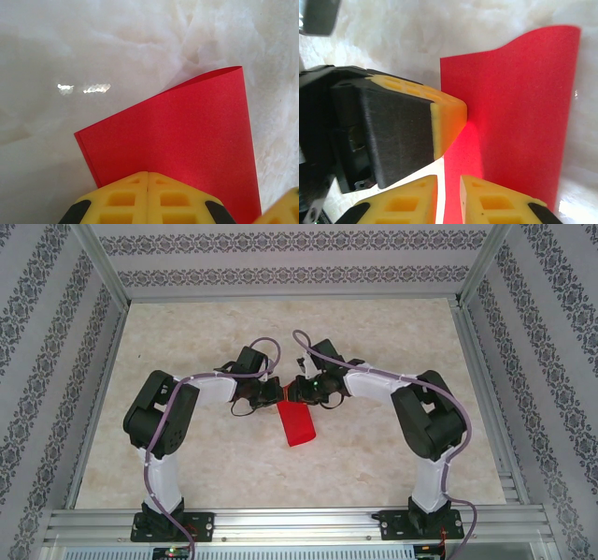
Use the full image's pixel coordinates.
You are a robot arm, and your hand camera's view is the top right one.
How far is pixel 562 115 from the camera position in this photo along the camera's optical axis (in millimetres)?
94

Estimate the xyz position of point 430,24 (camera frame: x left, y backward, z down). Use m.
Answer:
(0.014, -0.137, -0.067)

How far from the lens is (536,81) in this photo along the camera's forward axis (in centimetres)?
9.8

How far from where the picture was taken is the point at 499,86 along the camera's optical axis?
112 millimetres

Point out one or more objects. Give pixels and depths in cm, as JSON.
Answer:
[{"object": "sheet", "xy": [518, 106], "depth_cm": 10.6}]

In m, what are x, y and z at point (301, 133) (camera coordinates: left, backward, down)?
(0.053, -0.066, 0.007)

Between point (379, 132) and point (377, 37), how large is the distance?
0.131 meters

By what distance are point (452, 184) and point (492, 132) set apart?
0.058m

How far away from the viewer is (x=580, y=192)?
94 mm

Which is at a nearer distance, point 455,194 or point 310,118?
point 310,118

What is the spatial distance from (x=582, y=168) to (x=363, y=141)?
0.361 ft

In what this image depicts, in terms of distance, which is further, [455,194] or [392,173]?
[455,194]

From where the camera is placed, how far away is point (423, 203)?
2.52 inches

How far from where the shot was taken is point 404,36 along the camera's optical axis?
15.5cm

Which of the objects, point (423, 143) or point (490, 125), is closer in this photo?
point (423, 143)

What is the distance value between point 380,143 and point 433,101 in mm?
33

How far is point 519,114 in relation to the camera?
0.349 feet

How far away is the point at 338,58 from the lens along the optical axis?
23.7cm
